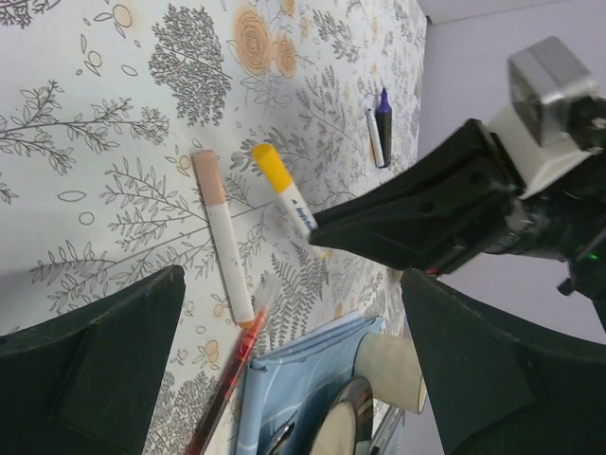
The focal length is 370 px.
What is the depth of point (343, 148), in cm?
38.7
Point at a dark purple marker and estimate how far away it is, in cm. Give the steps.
Position in the image: (383, 113)
Opposite edges: (383, 89), (383, 154)
Size in the image = 154 − 89 = 65 px
Physical size ≈ 7.8 cm
Depth = focal length × physical size ÷ size in the image = 370 × 7.8 ÷ 65 = 44.4 cm
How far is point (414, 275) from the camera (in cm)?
13.8
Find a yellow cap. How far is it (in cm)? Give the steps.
Position in the image: (266, 155)
Opposite edges: (259, 144), (284, 188)
Size in the image = √((284 − 259)² + (188 − 144)²) = 51 px
Physical size ≈ 2.9 cm
Depth = focal length × physical size ÷ size in the image = 370 × 2.9 ÷ 51 = 21.0 cm
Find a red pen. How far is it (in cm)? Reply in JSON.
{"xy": [268, 291], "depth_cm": 28.0}
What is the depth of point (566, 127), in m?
0.19
